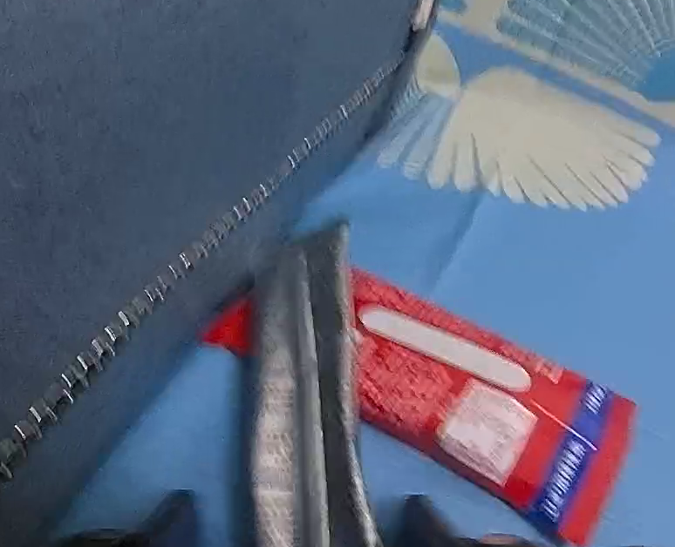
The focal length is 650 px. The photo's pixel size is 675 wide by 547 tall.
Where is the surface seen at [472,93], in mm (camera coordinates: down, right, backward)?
(-118, 87, -404)

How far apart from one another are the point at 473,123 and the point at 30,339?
31.8cm

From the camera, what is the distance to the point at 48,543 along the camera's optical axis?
5.75 inches

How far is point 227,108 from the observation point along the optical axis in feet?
0.55

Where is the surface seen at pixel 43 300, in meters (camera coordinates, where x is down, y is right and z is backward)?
(0.004, -0.057, -0.116)

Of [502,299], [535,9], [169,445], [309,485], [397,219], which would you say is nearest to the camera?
[309,485]

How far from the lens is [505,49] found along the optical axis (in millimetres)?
397

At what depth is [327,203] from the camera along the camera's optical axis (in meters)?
0.30

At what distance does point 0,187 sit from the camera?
94 millimetres

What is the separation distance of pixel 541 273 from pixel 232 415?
0.16 m

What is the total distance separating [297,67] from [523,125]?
0.22 metres

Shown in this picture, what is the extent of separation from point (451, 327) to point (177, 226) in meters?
0.10

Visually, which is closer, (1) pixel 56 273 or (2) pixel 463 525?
(1) pixel 56 273

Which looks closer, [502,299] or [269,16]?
[269,16]

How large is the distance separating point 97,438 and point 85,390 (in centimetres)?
2.2

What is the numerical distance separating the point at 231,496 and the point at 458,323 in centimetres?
9.8

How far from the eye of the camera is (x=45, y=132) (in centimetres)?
10.2

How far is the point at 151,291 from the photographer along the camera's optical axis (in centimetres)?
16.5

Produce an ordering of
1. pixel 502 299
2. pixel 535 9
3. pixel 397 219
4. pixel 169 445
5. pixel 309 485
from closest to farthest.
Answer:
1. pixel 309 485
2. pixel 169 445
3. pixel 502 299
4. pixel 397 219
5. pixel 535 9

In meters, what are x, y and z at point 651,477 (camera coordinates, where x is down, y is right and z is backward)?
(0.068, 0.112, -0.200)

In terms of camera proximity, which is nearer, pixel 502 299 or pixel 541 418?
pixel 541 418

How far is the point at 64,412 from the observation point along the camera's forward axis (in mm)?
138

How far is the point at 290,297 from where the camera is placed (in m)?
0.21
